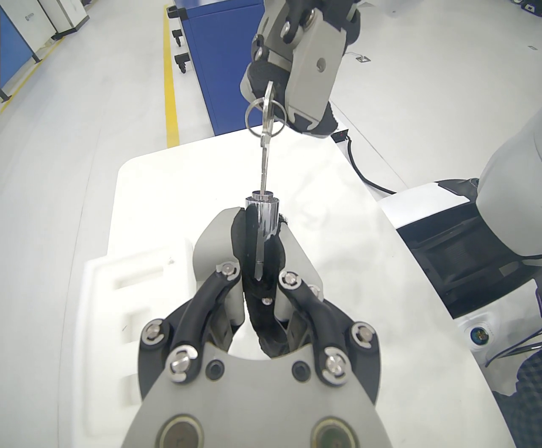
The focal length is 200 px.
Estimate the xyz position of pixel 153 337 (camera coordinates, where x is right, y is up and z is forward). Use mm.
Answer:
(-37, -39, 70)

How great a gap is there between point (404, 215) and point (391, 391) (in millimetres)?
599

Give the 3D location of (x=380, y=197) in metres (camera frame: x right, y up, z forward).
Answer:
(0.728, 0.185, 1.200)

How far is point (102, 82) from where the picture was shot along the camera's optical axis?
2.262 metres

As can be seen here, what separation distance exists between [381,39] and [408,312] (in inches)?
132.26

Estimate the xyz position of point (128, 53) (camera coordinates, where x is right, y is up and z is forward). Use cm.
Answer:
(-183.6, 243.8, 263.9)

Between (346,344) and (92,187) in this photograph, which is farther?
(92,187)

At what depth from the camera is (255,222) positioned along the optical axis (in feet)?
0.357

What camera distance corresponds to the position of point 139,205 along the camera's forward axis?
0.492 metres

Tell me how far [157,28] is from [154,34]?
0.333m

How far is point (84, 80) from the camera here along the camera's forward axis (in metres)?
2.381

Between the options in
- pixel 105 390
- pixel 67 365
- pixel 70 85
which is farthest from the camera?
pixel 70 85

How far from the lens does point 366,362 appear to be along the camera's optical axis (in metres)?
0.064

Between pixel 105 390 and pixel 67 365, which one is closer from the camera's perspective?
pixel 105 390

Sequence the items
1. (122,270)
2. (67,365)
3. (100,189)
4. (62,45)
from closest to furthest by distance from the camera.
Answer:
(122,270), (67,365), (100,189), (62,45)

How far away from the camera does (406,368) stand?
0.288 meters

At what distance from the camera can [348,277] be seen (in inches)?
14.34

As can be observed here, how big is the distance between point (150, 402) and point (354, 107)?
208.4 centimetres

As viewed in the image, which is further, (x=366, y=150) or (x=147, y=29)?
(x=147, y=29)

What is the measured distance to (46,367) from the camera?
86.6 centimetres

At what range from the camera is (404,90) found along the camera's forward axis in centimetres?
172.7

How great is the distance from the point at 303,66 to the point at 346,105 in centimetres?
197.1

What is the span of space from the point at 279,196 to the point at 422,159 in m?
1.411
